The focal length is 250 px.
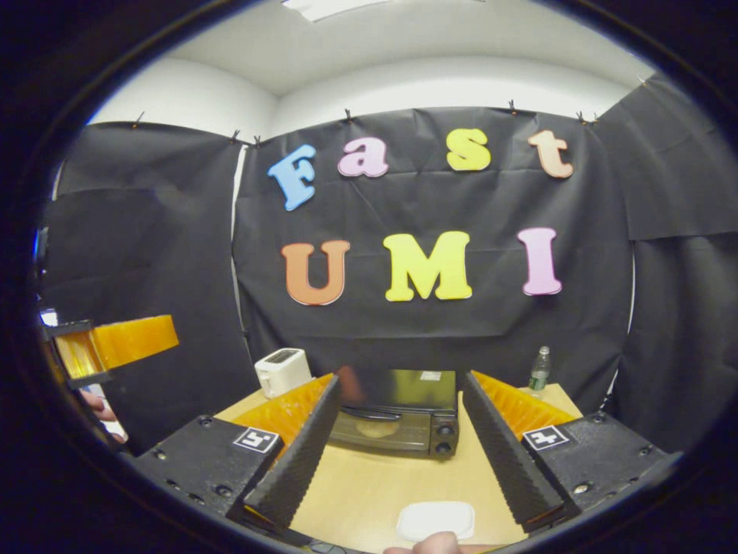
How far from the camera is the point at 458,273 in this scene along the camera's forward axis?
92.6 cm

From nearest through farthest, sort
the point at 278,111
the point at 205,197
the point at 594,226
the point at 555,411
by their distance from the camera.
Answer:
the point at 555,411
the point at 594,226
the point at 205,197
the point at 278,111

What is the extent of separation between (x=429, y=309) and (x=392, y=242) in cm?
34.2

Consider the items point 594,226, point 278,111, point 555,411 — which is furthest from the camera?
point 278,111

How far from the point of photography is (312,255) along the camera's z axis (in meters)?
1.048

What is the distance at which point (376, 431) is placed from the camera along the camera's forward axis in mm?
447

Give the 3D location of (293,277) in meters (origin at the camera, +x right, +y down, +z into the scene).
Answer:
(-0.335, 0.001, 1.051)

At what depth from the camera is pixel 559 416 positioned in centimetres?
6.4

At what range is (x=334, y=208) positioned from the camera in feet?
3.389

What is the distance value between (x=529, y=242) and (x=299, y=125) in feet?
4.898

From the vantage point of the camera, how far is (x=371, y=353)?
999 mm

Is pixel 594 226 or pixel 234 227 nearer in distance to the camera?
pixel 594 226

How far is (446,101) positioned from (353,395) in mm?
1453

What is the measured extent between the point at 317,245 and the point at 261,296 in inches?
14.41

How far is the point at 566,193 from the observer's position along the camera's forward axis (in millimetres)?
729

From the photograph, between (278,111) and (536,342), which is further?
(278,111)

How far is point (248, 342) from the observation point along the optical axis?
1092 millimetres

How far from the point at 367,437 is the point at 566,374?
2.950 feet

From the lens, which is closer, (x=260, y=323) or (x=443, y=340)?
(x=443, y=340)

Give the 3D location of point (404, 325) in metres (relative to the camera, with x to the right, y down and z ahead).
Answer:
(0.143, 0.222, 0.977)

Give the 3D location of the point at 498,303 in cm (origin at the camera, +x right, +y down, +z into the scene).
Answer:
(50.5, 11.7, 86.4)

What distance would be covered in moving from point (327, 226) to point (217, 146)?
0.795 meters

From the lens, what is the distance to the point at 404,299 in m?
0.987
